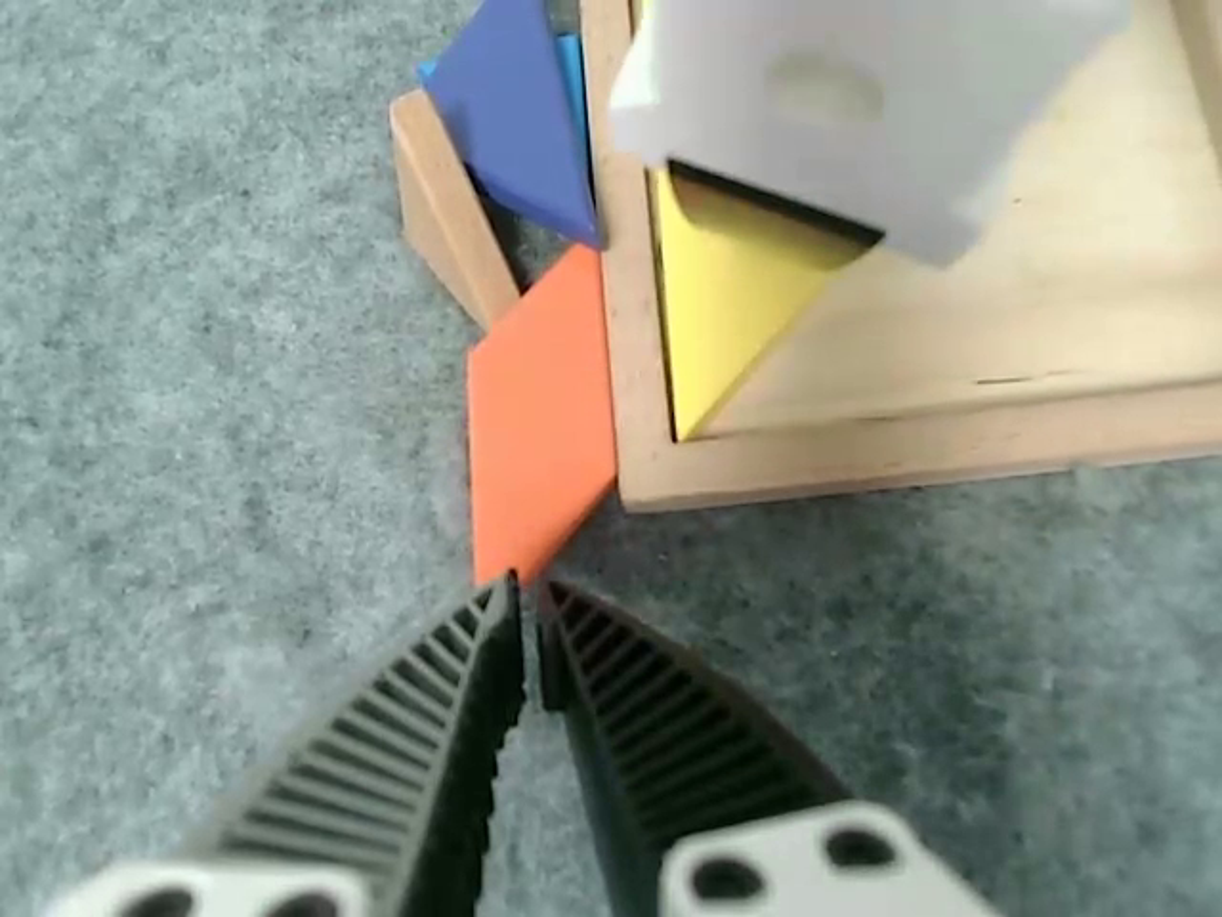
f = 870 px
### how far away is the orange parallelogram near [545, 411] from the camera in this shot
139 mm or so.

### Find the true width of the orange parallelogram near [545, 411].
23 mm wide.

### Need to know how long the orange parallelogram near [545, 411] is before moving on.
47 mm, roughly.

